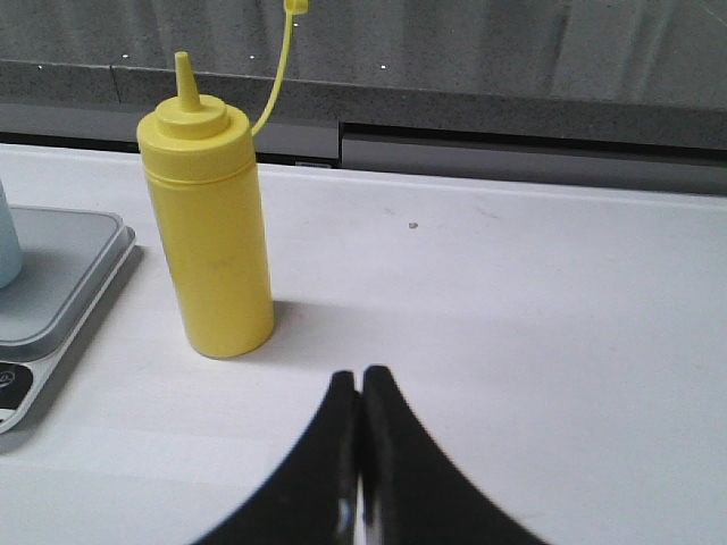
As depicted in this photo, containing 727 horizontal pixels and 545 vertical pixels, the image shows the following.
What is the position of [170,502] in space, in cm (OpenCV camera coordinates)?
(-10.5, 13.5, 31.4)

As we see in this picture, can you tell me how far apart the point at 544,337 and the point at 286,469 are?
0.370m

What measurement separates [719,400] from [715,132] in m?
0.266

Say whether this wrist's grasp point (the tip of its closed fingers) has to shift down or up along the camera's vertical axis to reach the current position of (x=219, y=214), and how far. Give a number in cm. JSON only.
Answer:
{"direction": "up", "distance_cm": 5.8}

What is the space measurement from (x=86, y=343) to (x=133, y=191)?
201 mm

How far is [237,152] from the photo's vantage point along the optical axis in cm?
30.5

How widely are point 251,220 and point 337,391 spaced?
24.9 cm

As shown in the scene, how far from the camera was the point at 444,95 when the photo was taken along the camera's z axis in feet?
1.724

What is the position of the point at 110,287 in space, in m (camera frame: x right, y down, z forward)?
(-0.197, 0.023, 0.446)

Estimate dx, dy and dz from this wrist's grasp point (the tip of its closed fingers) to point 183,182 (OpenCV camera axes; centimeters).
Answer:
(-9.6, -7.3, 17.9)

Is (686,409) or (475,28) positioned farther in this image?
(475,28)

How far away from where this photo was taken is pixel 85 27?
2.077ft

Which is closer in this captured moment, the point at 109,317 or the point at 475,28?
the point at 109,317

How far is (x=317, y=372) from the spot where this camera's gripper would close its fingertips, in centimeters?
27.5

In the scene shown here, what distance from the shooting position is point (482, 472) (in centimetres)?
33.1

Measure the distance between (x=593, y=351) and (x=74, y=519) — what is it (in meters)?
0.346

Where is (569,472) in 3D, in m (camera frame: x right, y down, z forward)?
(0.123, 0.126, 0.332)

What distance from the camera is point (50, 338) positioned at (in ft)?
1.195

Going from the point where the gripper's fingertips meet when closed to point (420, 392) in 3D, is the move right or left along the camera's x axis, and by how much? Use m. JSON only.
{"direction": "right", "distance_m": 0.038}

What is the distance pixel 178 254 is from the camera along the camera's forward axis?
12.74 inches

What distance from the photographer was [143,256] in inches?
18.77

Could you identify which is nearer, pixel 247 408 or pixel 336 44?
pixel 247 408

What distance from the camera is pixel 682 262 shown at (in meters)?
0.486

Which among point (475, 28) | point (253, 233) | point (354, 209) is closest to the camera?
point (253, 233)

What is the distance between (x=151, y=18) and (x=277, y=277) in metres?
0.402

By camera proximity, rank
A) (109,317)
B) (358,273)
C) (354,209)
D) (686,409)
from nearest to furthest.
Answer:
(686,409), (109,317), (358,273), (354,209)

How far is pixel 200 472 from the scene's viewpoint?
0.327 metres
